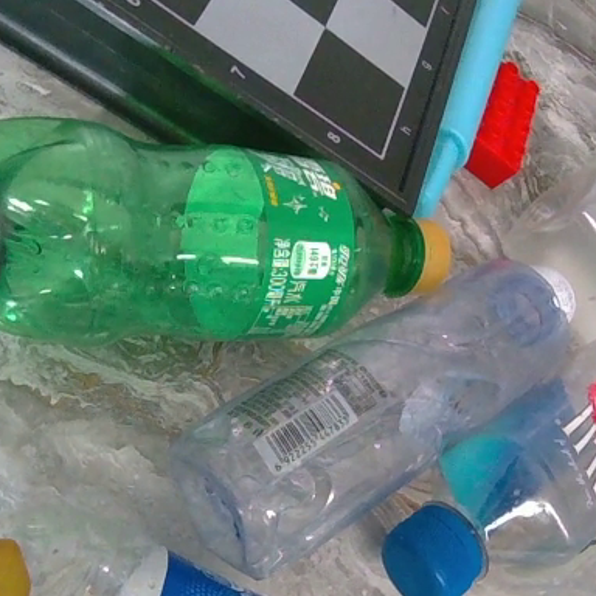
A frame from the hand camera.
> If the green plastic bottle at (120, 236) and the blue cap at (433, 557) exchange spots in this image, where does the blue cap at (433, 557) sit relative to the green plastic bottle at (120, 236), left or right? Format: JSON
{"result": "left"}
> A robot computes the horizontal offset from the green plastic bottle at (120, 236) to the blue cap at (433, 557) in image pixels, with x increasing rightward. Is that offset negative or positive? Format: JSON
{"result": "positive"}
